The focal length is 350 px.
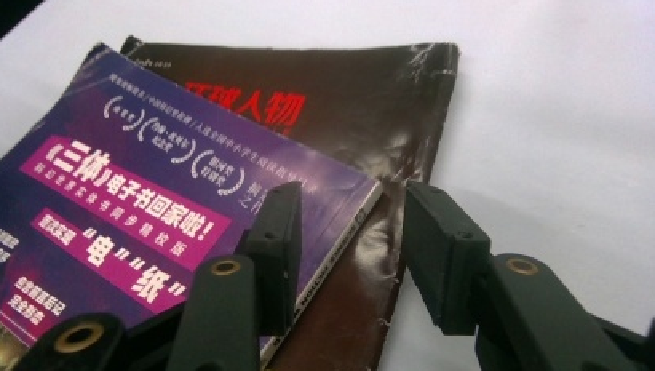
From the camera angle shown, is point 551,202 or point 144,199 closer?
point 551,202

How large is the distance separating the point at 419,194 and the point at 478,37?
11.9 cm

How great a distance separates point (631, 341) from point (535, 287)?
1.6cm

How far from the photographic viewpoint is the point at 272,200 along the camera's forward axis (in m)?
0.088

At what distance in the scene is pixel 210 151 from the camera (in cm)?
15.2

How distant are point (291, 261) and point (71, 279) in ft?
0.379

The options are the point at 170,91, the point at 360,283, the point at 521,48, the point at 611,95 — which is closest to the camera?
the point at 360,283

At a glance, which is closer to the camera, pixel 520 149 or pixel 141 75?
pixel 520 149

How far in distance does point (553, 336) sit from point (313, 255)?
2.97 inches

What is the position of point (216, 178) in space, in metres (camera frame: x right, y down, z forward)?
(-0.046, -0.003, 0.144)

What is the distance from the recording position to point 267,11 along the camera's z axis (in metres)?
0.222

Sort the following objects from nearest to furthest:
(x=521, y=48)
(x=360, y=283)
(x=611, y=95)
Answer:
(x=360, y=283) → (x=611, y=95) → (x=521, y=48)

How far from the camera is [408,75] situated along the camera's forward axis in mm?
153

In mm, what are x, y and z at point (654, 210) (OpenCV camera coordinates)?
(107, 8, 114)

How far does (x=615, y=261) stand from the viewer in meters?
0.110

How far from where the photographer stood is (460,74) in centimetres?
16.0

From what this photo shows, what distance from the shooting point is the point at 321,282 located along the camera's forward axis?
4.68 inches

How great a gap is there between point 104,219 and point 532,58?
0.660 ft

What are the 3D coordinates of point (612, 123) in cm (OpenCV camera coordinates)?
(10.7, -2.3, 13.1)

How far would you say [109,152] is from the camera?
0.551 feet

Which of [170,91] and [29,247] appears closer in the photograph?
[29,247]

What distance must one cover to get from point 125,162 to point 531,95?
7.24 inches

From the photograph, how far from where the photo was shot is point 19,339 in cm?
12.9
